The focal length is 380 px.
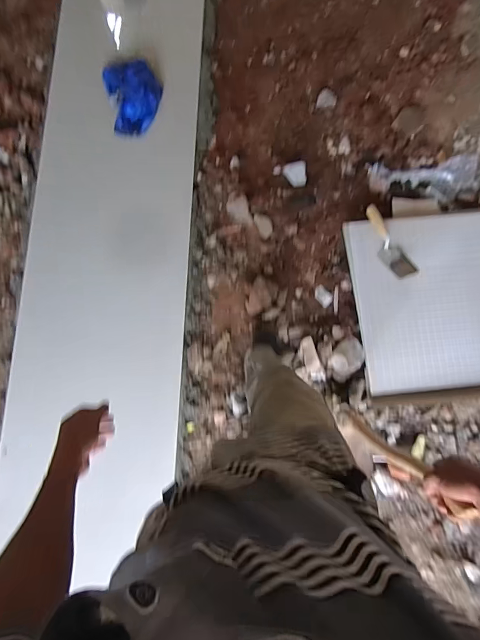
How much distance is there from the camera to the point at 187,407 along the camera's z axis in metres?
1.267

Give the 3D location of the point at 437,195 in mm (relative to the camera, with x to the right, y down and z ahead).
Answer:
(727, -457, 1385)

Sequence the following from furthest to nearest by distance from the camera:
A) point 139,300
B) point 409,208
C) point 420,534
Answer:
1. point 139,300
2. point 409,208
3. point 420,534

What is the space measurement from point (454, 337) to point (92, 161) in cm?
141.0

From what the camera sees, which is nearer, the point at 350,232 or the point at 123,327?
the point at 350,232

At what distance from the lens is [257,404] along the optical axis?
753 mm

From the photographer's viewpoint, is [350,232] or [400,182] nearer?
[350,232]

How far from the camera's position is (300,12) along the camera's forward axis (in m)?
1.473

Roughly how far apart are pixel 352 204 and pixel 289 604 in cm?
138.7

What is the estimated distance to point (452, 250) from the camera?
1258 mm

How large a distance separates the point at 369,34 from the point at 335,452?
162.5 cm

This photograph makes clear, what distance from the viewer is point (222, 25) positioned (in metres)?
1.461

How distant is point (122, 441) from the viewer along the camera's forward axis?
1.504m

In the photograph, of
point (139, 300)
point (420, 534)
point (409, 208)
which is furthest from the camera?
point (139, 300)

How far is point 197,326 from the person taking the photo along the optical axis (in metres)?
1.335

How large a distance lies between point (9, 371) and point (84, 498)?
0.528 metres

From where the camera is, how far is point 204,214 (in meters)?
1.391

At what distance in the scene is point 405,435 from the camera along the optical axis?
1.239 meters

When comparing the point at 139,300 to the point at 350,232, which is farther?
the point at 139,300

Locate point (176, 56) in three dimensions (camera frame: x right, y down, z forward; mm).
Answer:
(-240, -994, 1424)

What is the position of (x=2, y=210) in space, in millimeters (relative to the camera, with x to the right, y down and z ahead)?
(-875, -403, 1389)

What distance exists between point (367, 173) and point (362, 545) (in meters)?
1.364

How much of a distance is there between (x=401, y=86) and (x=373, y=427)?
4.186ft
